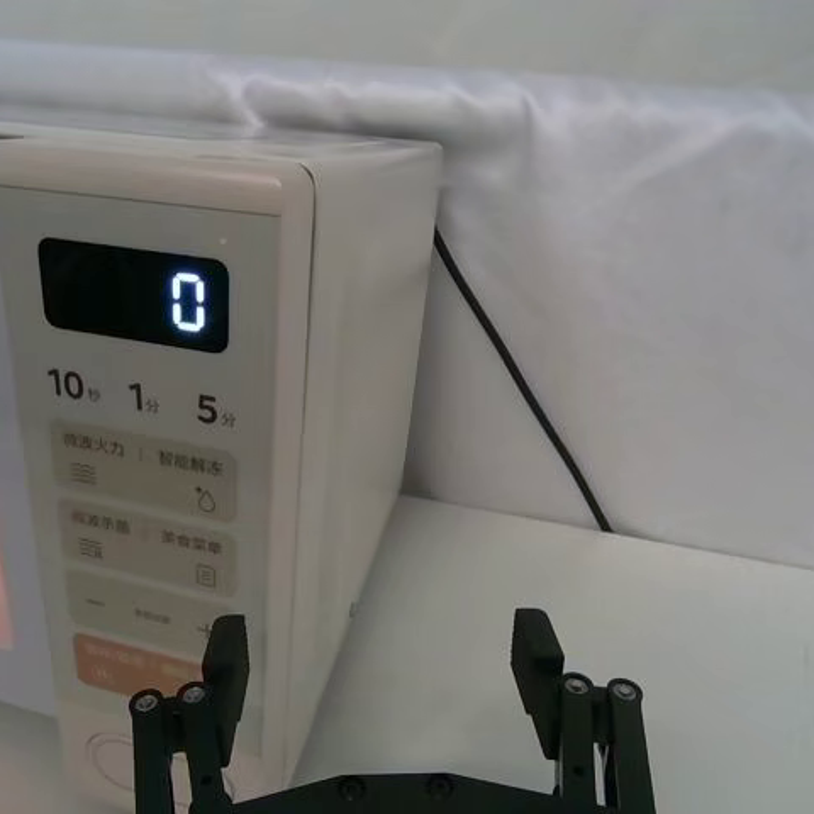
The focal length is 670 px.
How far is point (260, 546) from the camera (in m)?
0.191
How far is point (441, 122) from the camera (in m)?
0.408
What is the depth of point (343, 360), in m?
0.229
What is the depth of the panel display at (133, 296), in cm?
17.3
